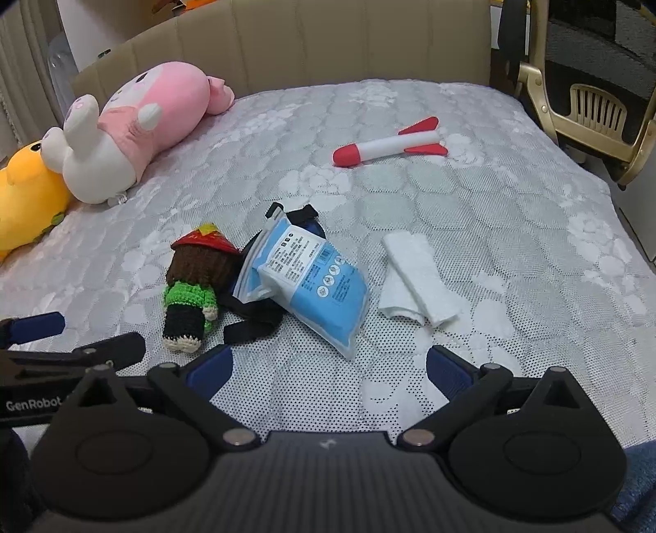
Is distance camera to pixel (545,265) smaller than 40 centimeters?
yes

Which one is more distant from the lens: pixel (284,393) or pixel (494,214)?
pixel (494,214)

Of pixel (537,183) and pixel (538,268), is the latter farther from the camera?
no

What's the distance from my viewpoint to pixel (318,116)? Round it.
approx. 56 centimeters

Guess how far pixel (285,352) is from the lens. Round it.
approx. 25 centimeters

